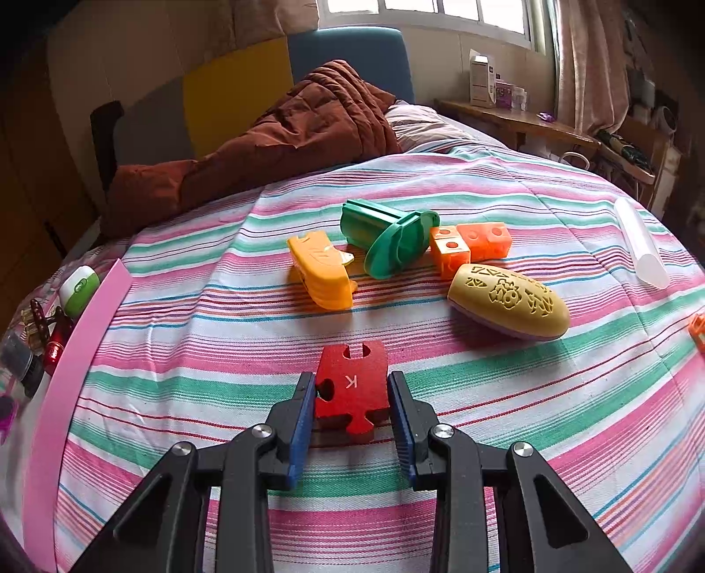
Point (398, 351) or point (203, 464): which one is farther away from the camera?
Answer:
Point (398, 351), it's more distant.
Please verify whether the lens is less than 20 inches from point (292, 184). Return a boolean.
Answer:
true
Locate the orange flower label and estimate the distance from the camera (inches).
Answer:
This image doesn't seem to have an orange flower label in it.
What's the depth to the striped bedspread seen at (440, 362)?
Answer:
It's roughly 5.2 inches from the lens.
